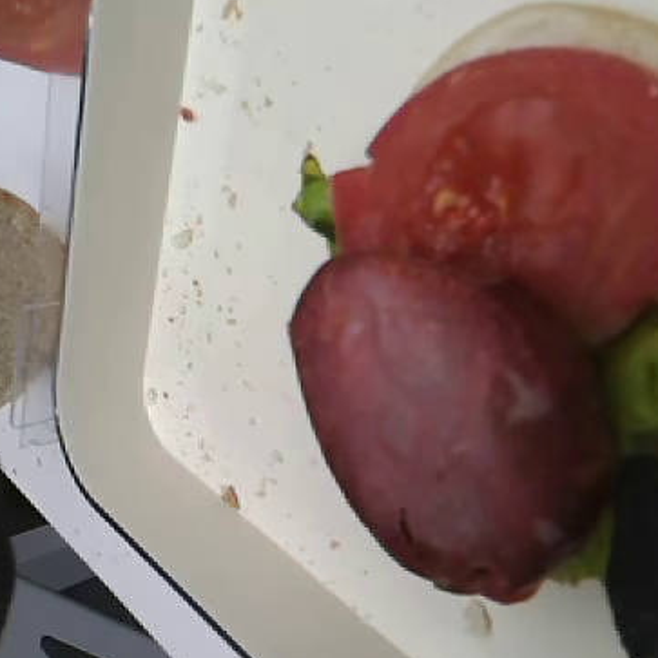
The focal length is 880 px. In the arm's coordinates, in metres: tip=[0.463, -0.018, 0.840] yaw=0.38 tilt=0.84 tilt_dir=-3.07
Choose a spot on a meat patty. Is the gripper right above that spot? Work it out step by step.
Meat patty: pixel (452, 425)
Spot straight below the gripper: (422, 477)
Error right in the image ~ 0.005 m
Error up in the image ~ 0.010 m
Image right, in the arm's axes = (cos(yaw), sin(yaw)) = (cos(0.38), sin(0.38)) = (0.929, 0.371)
Image up, in the arm's axes = (-sin(yaw), cos(yaw)) = (-0.371, 0.929)
Move = error right * image right + error up * image up = 0.005 * (0.929, 0.371) + 0.010 * (-0.371, 0.929) = (0.001, 0.011) m
Goal = tip + move = (0.463, -0.018) + (0.001, 0.011) = (0.464, -0.007) m
Distance to move = sqrt(0.001**2 + 0.011**2) = 0.011 m
Lined up (within 0.02 m)? 0.011 < 0.02, so yes
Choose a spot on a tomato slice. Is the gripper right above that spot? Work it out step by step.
Tomato slice: pixel (542, 176)
Spot straight below the gripper: (422, 477)
Error right in the image ~ 0.010 m
Error up in the image ~ 0.047 m
Image right, in the arm's axes = (cos(yaw), sin(yaw)) = (cos(0.38), sin(0.38)) = (0.929, 0.371)
Image up, in the arm's axes = (-sin(yaw), cos(yaw)) = (-0.371, 0.929)
Move = error right * image right + error up * image up = 0.010 * (0.929, 0.371) + 0.047 * (-0.371, 0.929) = (-0.008, 0.047) m
Goal = tip + move = (0.463, -0.018) + (-0.008, 0.047) = (0.455, 0.029) m
Distance to move = sqrt((-0.008)**2 + 0.047**2) = 0.048 m
Lined up (within 0.02 m)? 0.048 >= 0.02, so no
